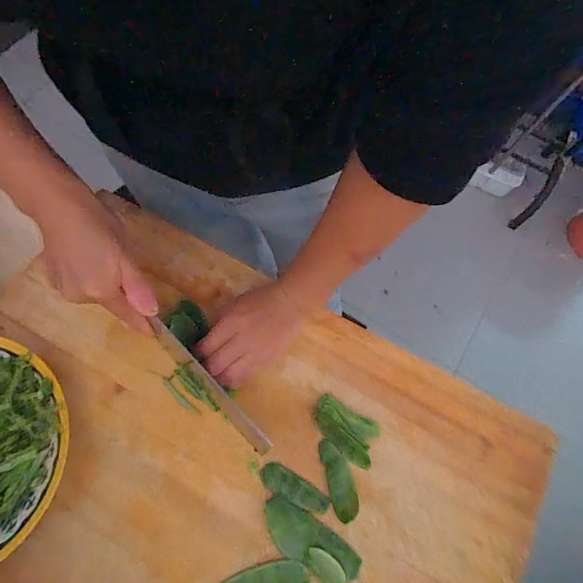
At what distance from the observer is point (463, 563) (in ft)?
1.060

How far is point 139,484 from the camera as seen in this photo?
34.0cm

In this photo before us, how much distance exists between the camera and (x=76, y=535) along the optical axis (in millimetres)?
322

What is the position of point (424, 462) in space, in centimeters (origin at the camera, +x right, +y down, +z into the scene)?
(12.6, 16.2, 35.2)

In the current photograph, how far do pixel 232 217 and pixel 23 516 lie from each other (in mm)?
357

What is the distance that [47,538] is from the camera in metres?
0.319

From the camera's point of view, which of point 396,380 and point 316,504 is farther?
point 396,380

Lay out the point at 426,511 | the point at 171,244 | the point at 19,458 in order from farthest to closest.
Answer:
1. the point at 171,244
2. the point at 426,511
3. the point at 19,458

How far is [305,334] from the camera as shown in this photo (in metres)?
0.386

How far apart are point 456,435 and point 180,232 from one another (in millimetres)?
357

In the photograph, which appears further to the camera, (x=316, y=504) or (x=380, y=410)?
(x=380, y=410)

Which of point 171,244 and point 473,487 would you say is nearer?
point 473,487

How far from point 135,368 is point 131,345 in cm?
2.4

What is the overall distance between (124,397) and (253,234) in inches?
9.44

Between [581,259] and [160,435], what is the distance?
1.501 m

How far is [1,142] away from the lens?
27.1 cm

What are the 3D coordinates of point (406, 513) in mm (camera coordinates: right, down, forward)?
(104, 202, 338)

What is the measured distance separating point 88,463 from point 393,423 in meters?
0.288

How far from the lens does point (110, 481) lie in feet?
1.111

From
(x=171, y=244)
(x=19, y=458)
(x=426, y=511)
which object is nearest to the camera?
(x=19, y=458)

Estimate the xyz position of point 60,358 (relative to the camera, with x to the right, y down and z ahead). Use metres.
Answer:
(-0.227, 0.065, 0.365)

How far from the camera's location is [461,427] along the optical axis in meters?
0.361

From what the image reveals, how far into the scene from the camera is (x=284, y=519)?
1.078 feet
